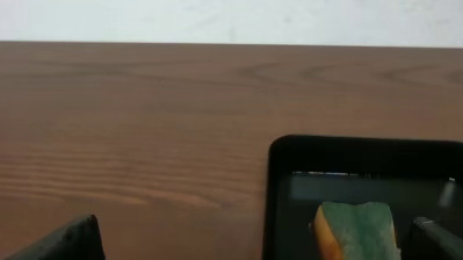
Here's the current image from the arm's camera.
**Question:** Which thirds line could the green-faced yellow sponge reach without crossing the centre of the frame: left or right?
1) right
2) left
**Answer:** 1) right

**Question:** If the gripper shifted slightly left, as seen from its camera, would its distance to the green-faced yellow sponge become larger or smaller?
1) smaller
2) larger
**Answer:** 2) larger

